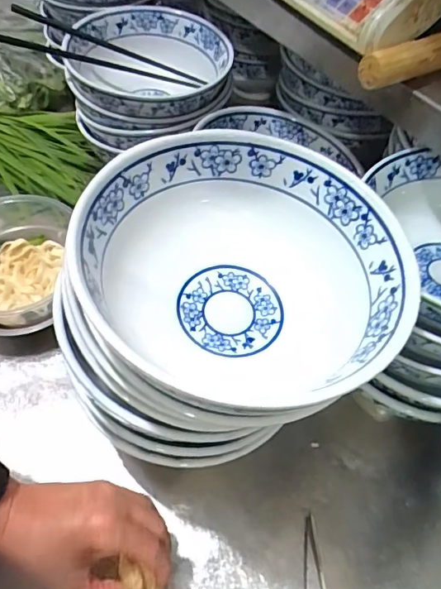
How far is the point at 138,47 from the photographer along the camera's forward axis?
2.072 ft

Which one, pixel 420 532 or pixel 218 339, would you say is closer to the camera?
pixel 218 339

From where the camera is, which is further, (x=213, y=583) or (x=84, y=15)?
(x=84, y=15)

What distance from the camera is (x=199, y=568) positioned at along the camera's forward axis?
44.2cm

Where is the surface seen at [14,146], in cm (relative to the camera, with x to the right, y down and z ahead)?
(-30.8, -22.0, 69.9)

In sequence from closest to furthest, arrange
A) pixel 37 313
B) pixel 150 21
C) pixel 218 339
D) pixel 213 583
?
pixel 218 339
pixel 213 583
pixel 37 313
pixel 150 21

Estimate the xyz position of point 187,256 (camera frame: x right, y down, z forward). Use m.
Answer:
(-0.026, -0.030, 0.375)

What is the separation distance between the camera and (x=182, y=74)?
62.2 centimetres

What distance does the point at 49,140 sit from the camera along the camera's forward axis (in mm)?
729

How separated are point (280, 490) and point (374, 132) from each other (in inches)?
17.64

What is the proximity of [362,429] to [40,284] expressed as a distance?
1.281 ft

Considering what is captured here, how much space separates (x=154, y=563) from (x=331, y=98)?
524 millimetres

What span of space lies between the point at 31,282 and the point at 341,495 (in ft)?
1.324

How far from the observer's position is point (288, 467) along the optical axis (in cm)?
48.8

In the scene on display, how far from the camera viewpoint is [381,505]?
479 mm

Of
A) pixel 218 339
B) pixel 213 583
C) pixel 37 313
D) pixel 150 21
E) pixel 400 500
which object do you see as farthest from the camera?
pixel 150 21

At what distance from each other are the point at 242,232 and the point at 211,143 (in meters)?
0.073

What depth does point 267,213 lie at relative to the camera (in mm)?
377

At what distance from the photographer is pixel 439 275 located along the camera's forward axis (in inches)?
17.33

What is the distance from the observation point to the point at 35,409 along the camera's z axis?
522 mm

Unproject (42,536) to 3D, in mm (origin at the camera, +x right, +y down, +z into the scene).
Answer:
(-120, 162, 335)

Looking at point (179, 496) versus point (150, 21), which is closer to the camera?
point (179, 496)

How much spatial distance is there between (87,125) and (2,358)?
0.308m
